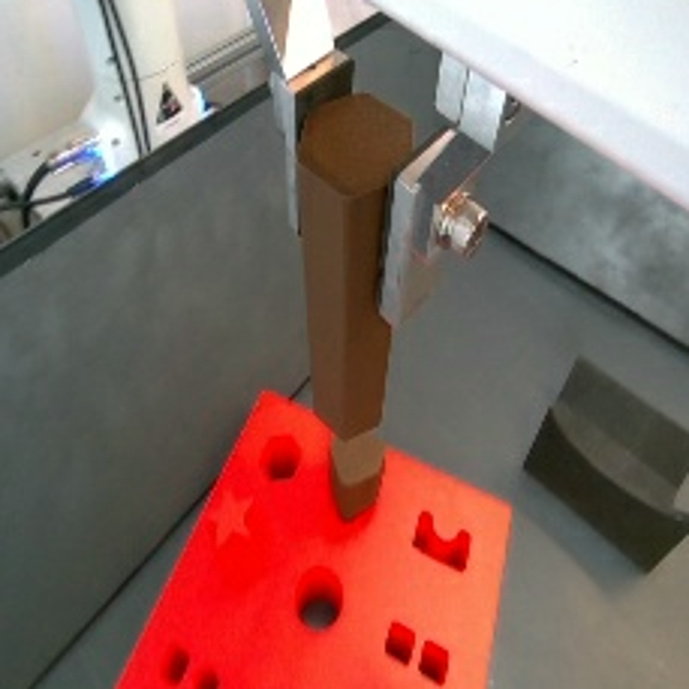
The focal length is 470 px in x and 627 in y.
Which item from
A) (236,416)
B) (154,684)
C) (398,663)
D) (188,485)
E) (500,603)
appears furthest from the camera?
(236,416)

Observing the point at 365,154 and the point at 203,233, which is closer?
the point at 365,154

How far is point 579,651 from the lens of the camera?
380mm

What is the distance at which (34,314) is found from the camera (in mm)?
358

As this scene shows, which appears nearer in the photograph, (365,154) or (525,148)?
(365,154)

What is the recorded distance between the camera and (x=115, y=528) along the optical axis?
388mm

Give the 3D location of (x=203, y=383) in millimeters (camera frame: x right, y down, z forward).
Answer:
(-132, 27, 435)

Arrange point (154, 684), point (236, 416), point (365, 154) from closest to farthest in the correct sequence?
point (365, 154), point (154, 684), point (236, 416)

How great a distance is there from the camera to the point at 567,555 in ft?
1.380

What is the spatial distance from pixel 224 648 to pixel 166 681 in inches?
1.64

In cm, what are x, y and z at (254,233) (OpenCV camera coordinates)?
(-9.1, -8.4, 47.1)

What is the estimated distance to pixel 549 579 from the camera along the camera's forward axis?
0.409 metres

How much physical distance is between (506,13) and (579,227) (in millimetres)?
585

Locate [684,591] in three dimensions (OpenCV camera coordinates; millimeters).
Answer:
(290, 158, 408)

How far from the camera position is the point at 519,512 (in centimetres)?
44.0

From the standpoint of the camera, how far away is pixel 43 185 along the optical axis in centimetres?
63.5

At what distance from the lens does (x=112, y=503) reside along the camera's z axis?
15.23 inches

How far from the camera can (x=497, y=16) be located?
2.93 inches

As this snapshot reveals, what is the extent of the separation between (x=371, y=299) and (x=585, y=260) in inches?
20.91

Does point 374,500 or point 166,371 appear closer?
point 374,500

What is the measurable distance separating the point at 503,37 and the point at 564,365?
1.666 ft

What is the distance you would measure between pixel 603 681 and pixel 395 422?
0.765ft
